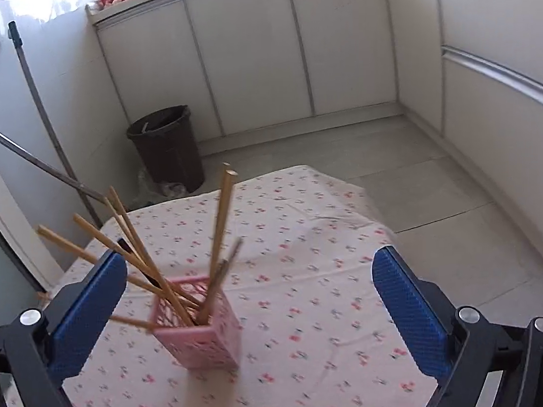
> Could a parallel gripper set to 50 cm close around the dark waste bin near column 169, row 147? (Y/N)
Y
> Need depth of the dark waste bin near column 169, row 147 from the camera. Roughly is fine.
About 105 cm
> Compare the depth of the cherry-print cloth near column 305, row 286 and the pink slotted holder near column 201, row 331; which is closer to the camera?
The pink slotted holder
